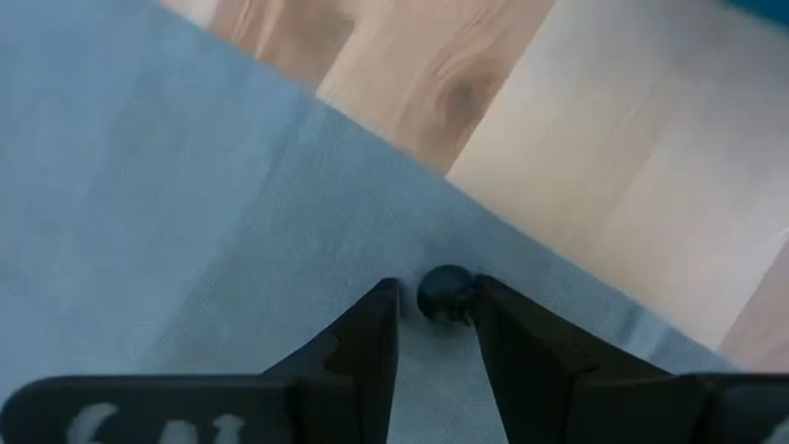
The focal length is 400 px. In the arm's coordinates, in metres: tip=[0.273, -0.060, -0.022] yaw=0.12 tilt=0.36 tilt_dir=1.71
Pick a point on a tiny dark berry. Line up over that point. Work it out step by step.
Tiny dark berry: pixel (444, 294)
Spot straight below the gripper: (435, 295)
Error right in the image ≈ 0.001 m
Error up in the image ≈ 0.002 m
Image right, in the arm's axes = (cos(yaw), sin(yaw)) = (cos(0.12), sin(0.12)) = (0.993, 0.120)
Image up, in the arm's axes = (-sin(yaw), cos(yaw)) = (-0.120, 0.993)
Move = error right × image right + error up × image up = 0.001 × (0.993, 0.120) + 0.002 × (-0.120, 0.993) = (0.001, 0.002) m
New position = tip + move = (0.273, -0.060) + (0.001, 0.002) = (0.274, -0.058) m
Distance to move = √(0.001² + 0.002²) = 0.002 m
Lined up to begin with (within 0.02 m)? 0.002 < 0.02, so yes
